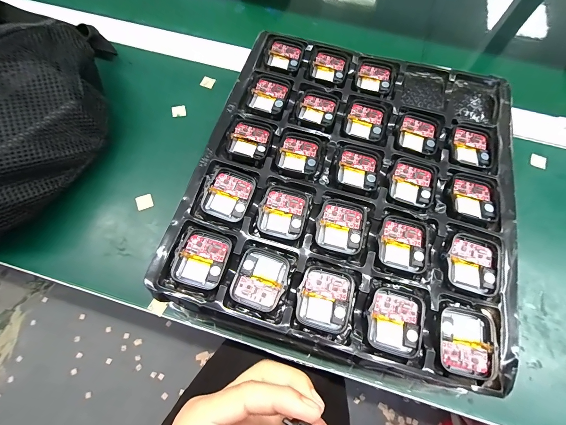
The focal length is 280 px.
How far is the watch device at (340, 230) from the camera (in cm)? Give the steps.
Edges: (315, 222), (363, 232)
Real size ≈ 3.9 cm
Size in the image = √((363 - 315)² + (232 - 222)²) = 49 px
Depth = focal length · real size / size in the image = 280 · 3.9 / 49 = 22.3 cm
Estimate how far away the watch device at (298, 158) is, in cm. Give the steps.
Edges: (278, 151), (318, 161)
Real size ≈ 3.7 cm
Size in the image = √((318 - 278)² + (161 - 151)²) = 41 px
Depth = focal length · real size / size in the image = 280 · 3.7 / 41 = 25.3 cm
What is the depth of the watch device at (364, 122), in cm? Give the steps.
Edges: (346, 117), (382, 126)
Real size ≈ 3.5 cm
Size in the image = √((382 - 346)² + (126 - 117)²) = 37 px
Depth = focal length · real size / size in the image = 280 · 3.5 / 37 = 26.5 cm
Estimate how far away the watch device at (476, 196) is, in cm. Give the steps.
Edges: (453, 206), (495, 206)
Real size ≈ 3.5 cm
Size in the image = 495 - 453 = 42 px
Depth = focal length · real size / size in the image = 280 · 3.5 / 42 = 23.3 cm
